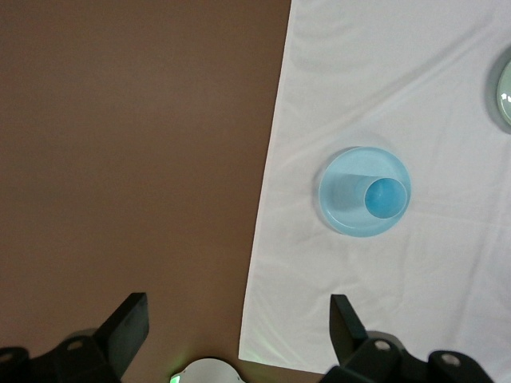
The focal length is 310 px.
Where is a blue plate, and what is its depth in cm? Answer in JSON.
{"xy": [362, 159], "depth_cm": 61.5}
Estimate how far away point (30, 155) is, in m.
0.622
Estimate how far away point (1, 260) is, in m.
0.667
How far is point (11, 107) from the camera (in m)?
0.603
